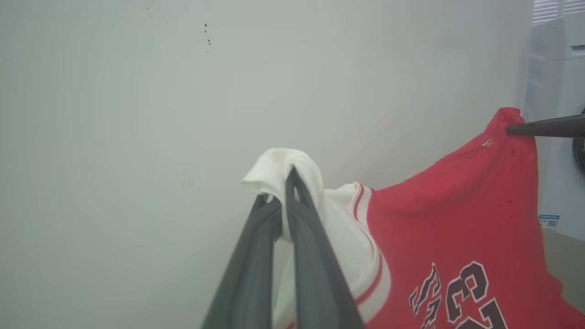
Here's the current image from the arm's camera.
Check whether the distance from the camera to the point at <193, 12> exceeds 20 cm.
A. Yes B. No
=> A. Yes
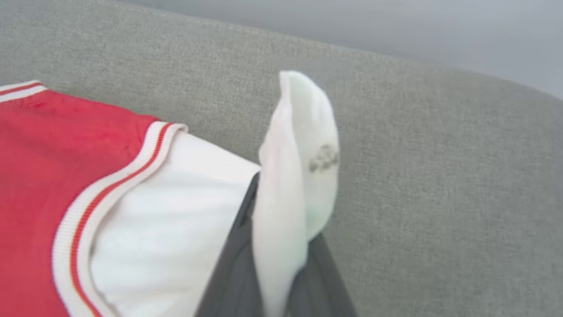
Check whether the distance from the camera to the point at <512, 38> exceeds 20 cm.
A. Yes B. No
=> A. Yes
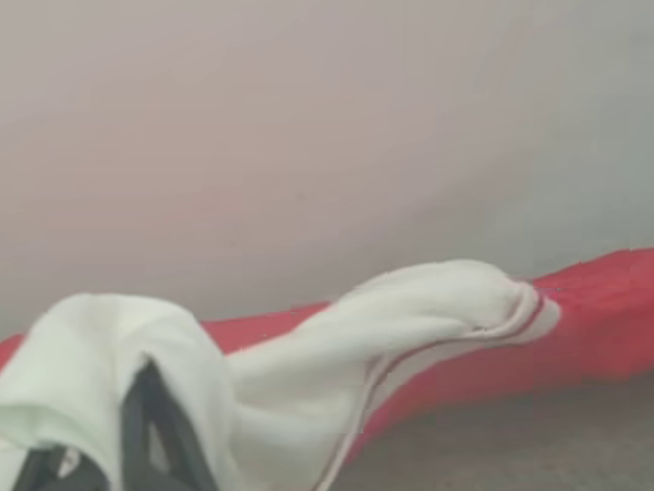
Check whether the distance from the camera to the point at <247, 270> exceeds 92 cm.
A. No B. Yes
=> A. No
